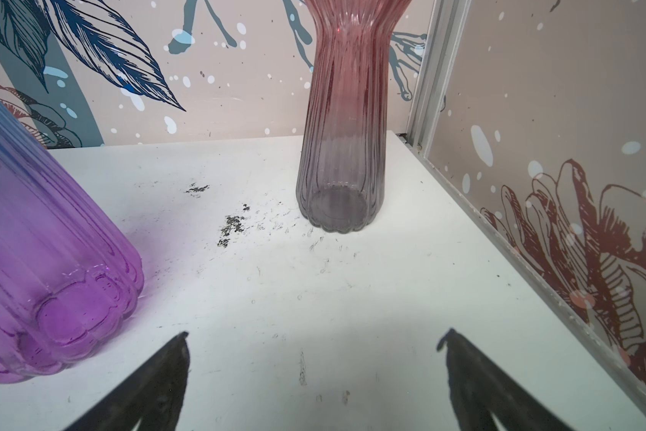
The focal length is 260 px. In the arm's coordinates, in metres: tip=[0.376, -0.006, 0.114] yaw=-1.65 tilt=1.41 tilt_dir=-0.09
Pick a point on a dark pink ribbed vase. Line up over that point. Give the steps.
Dark pink ribbed vase: at (356, 5)
Spot straight below the gripper: below the picture
Gap right in the picture ≈ 0.028 m
Gap up in the picture ≈ 0.171 m
Picture right, in the arm's axes = (cos(yaw), sin(yaw)) = (cos(-1.65), sin(-1.65)) = (-0.079, -0.997)
Picture up, in the arm's axes = (-sin(yaw), cos(yaw)) = (0.997, -0.079)
Move = gap right × picture right + gap up × picture up = 0.028 × (-0.079, -0.997) + 0.171 × (0.997, -0.079) = (0.168, -0.041) m
New position = tip + move = (0.376, -0.006) + (0.168, -0.041) = (0.544, -0.047) m
Length of the move = √(0.168² + (-0.041)²) = 0.173 m
Lined up already (within 0.02 m)? 0.173 ≥ 0.02, so no
